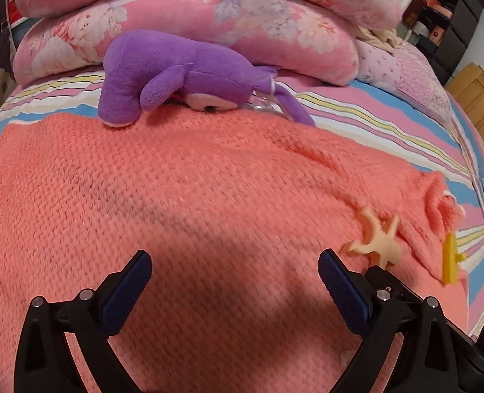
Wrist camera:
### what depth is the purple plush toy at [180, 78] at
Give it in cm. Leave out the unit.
15.9

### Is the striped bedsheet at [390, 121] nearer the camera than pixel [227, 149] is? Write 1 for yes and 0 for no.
0

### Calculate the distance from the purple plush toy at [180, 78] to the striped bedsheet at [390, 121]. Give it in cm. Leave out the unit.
40.2

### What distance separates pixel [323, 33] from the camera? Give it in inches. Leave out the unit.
8.5

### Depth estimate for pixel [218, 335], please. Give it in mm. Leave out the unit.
123

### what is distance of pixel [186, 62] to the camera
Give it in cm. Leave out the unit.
15.6

